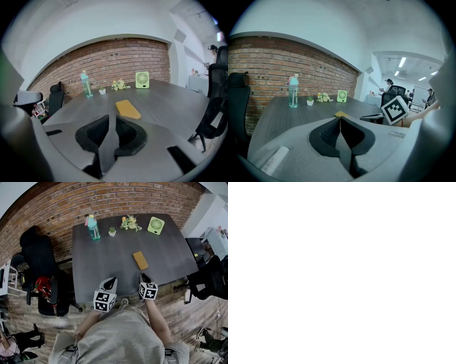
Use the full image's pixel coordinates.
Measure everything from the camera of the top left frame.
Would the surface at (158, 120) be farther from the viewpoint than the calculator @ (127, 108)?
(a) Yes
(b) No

b

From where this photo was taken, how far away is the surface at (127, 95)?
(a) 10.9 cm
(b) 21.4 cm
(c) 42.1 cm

c

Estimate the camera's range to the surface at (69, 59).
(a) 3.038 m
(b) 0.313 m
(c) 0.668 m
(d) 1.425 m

c

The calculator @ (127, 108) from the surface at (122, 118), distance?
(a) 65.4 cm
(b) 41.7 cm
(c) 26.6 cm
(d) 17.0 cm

d

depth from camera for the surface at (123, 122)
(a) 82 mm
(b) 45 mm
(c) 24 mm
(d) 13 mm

a

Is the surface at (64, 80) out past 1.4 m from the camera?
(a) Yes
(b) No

b

